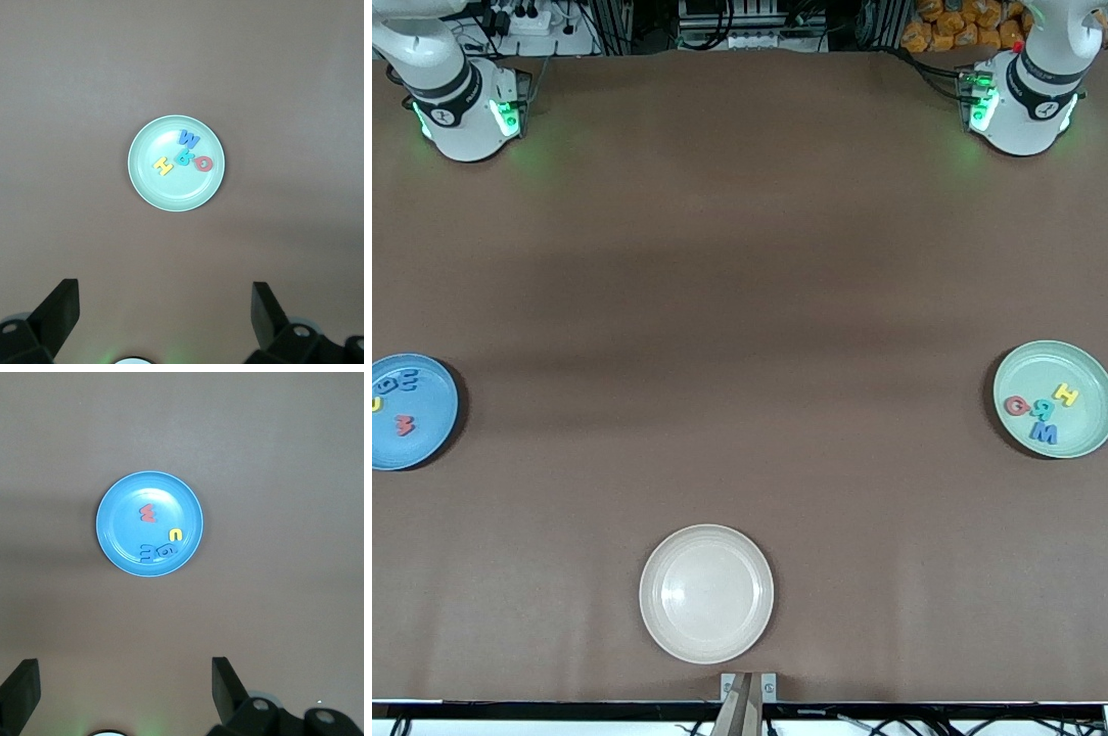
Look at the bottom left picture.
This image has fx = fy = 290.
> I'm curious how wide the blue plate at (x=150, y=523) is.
I'd say 0.20 meters.
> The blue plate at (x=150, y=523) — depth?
0.56 meters or so.
